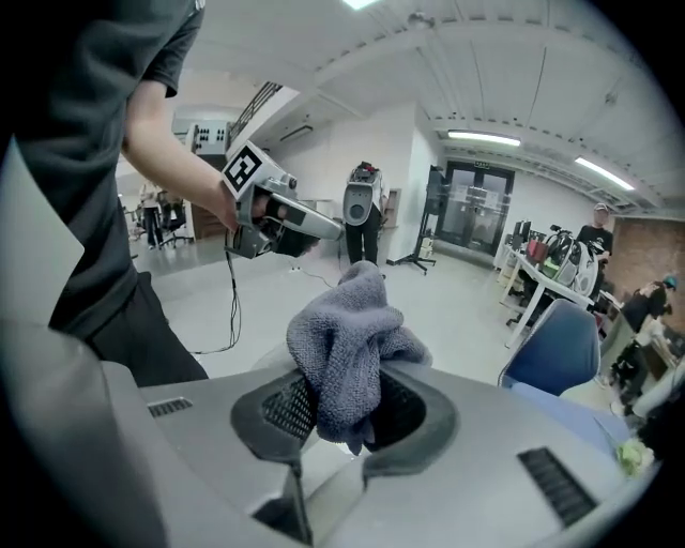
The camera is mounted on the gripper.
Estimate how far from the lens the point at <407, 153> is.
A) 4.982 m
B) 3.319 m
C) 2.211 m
C
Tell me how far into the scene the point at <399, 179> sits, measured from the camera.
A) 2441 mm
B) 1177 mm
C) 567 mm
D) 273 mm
A
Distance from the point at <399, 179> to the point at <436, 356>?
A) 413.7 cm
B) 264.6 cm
B
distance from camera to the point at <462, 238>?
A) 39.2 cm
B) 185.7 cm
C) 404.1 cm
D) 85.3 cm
C
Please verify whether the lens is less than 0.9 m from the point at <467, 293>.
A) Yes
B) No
B
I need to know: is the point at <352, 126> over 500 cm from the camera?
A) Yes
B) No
B
